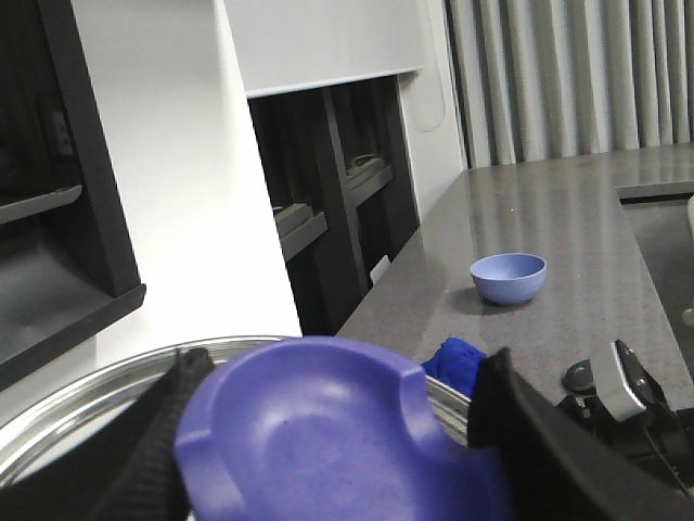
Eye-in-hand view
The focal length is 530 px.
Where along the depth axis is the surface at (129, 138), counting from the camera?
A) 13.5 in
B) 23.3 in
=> B
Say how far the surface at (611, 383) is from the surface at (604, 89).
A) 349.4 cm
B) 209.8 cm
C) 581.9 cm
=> B
